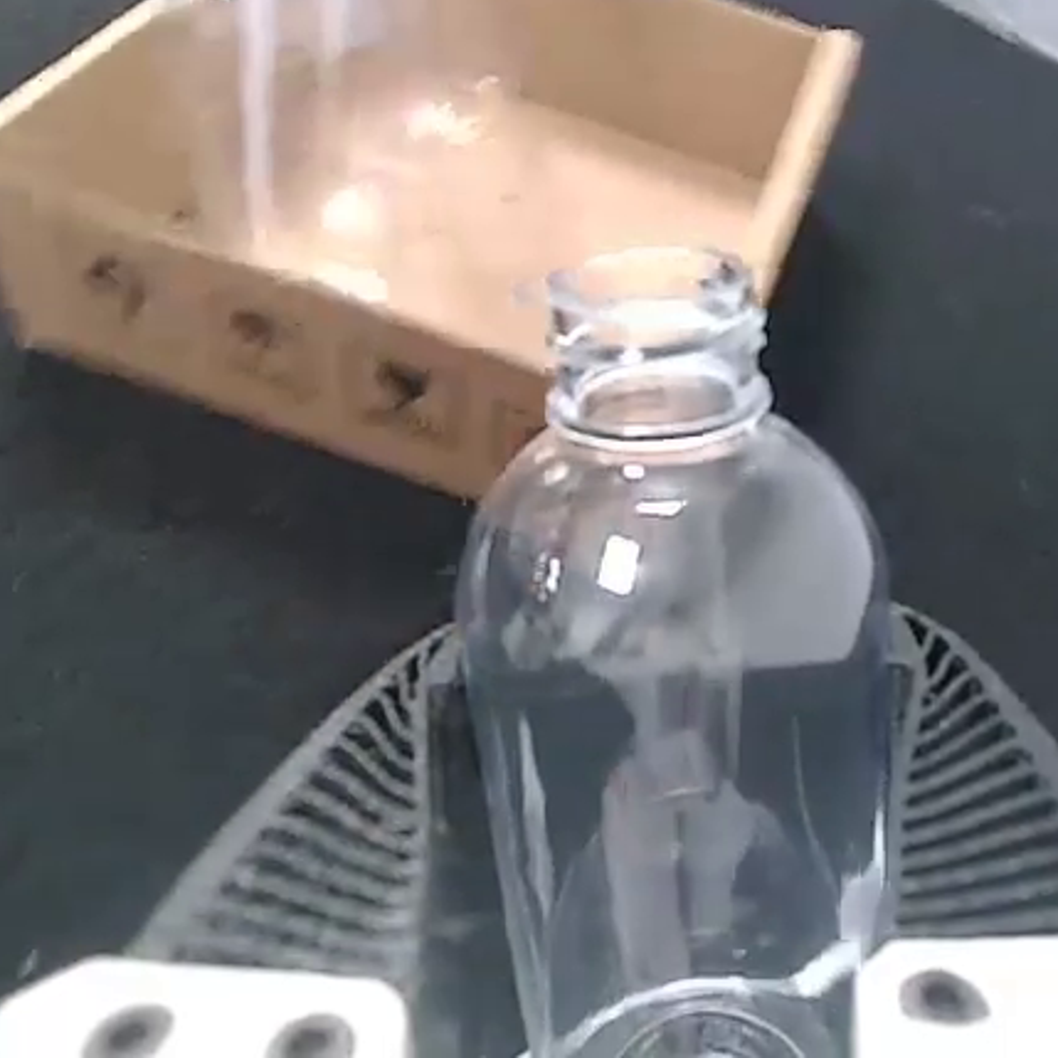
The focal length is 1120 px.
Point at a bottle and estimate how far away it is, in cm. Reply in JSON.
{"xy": [672, 602], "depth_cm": 10.0}
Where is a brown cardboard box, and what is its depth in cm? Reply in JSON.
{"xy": [672, 109], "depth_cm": 32.6}
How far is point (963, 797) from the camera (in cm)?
9.4
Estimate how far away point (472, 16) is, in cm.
30.4
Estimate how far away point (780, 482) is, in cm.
10.5
